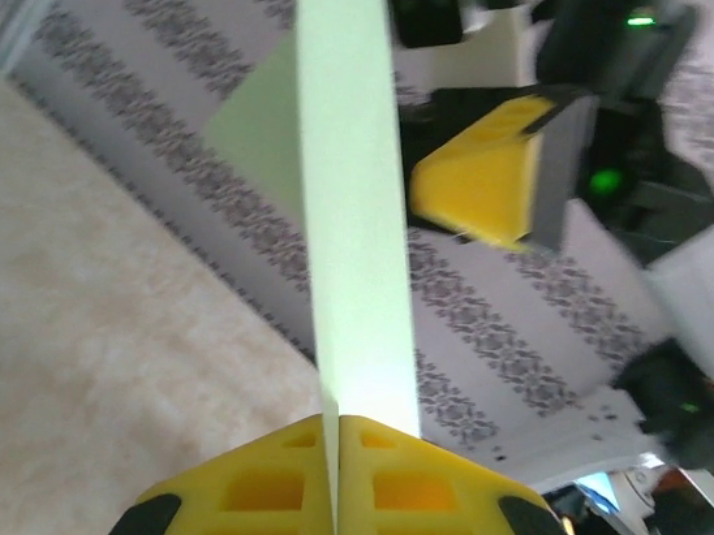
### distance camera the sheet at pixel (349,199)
Approx. 4.8in.

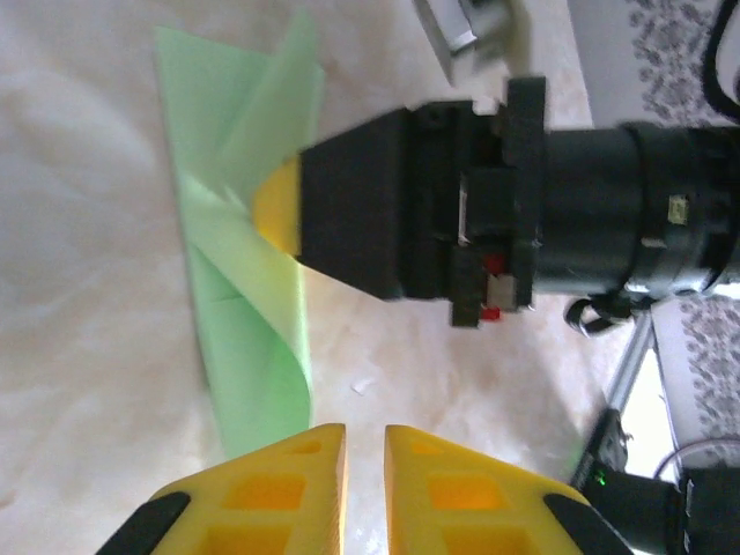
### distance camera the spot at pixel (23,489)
Approx. 4.9in.

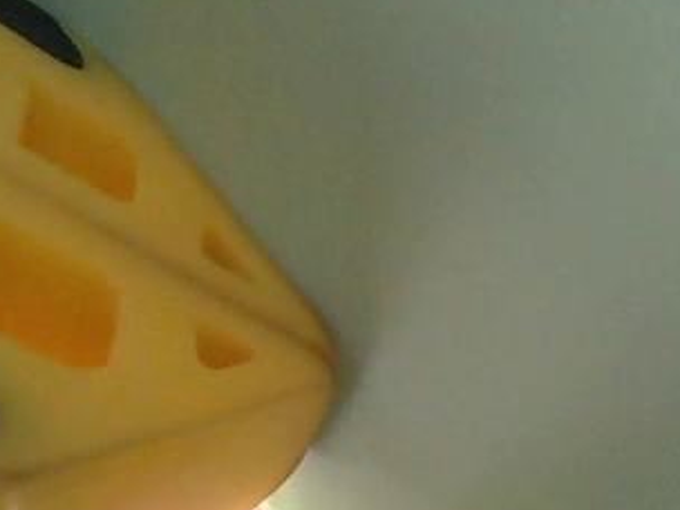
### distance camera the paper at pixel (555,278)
Approx. 2.7in.

